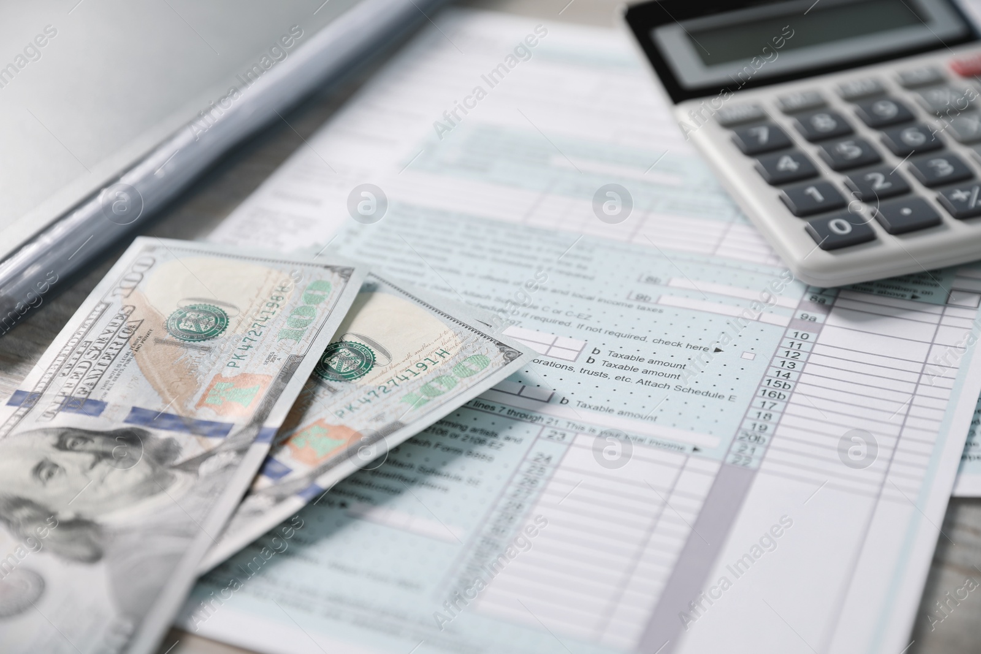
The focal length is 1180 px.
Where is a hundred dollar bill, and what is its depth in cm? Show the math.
Pixel: (372, 399)
Edges: (201, 567), (469, 308)
Size in pixels = √((469 - 201)² + (567 - 308)²) = 373 px
Real size ≈ 9.0 cm
Depth = focal length · real size / size in pixels = 1180 · 9.0 / 373 = 28.5 cm
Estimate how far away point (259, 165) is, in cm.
38.3
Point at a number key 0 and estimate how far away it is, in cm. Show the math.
Pixel: (840, 230)
Edges: (807, 230), (874, 230)
Size in pixels = 874 - 807 = 67 px
Real size ≈ 1.7 cm
Depth = focal length · real size / size in pixels = 1180 · 1.7 / 67 = 29.9 cm
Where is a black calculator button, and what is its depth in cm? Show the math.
Pixel: (786, 168)
Edges: (756, 168), (815, 168)
Size in pixels = 815 - 756 = 59 px
Real size ≈ 1.6 cm
Depth = focal length · real size / size in pixels = 1180 · 1.6 / 59 = 32.0 cm
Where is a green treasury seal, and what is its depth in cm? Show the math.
Pixel: (197, 323)
Edges: (165, 325), (228, 319)
Size in pixels = √((228 - 165)² + (325 - 319)²) = 63 px
Real size ≈ 1.6 cm
Depth = focal length · real size / size in pixels = 1180 · 1.6 / 63 = 30.0 cm
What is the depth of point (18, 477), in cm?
26.8
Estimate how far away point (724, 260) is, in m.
0.328
